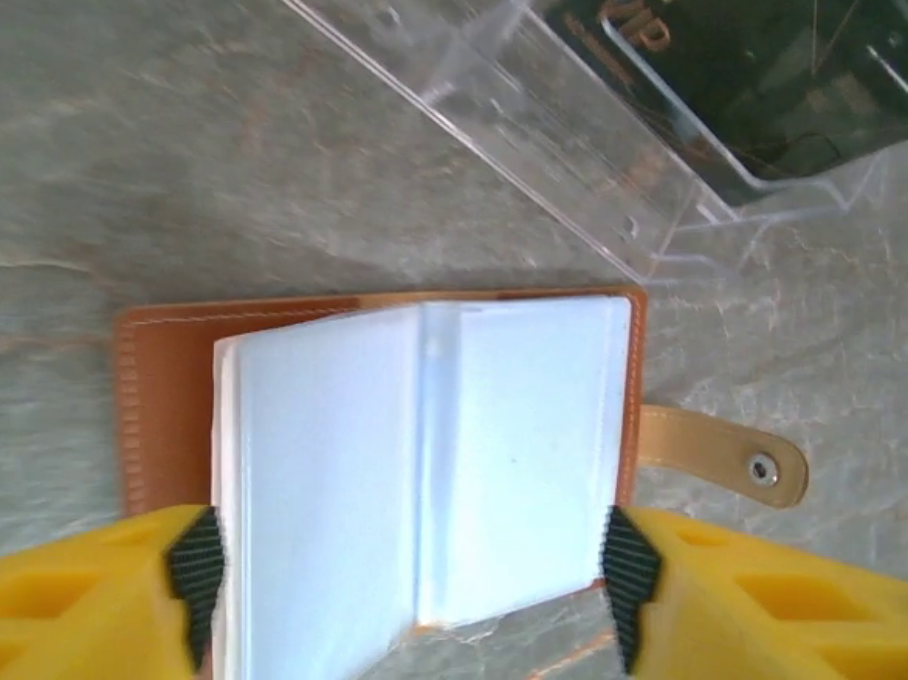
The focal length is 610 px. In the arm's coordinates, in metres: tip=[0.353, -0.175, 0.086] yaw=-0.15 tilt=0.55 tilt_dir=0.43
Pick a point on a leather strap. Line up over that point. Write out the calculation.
Leather strap: pixel (750, 462)
Where the gripper would land: (297, 416)
Offset right in the picture ≈ 0.120 m
Offset up in the picture ≈ -0.022 m
Picture right, in the arm's axes = (cos(yaw), sin(yaw)) = (cos(-0.15), sin(-0.15)) = (0.989, -0.149)
Picture up, in the arm's axes = (-sin(yaw), cos(yaw)) = (0.149, 0.989)
Move = offset right * picture right + offset up * picture up = 0.120 * (0.989, -0.149) + (-0.022) * (0.149, 0.989) = (0.115, -0.040) m
Goal = tip + move = (0.353, -0.175) + (0.115, -0.040) = (0.468, -0.215) m
Length of the move = sqrt(0.115^2 + (-0.040)^2) = 0.122 m
Already lined up (within 0.02 m)? 0.122 >= 0.02, so no
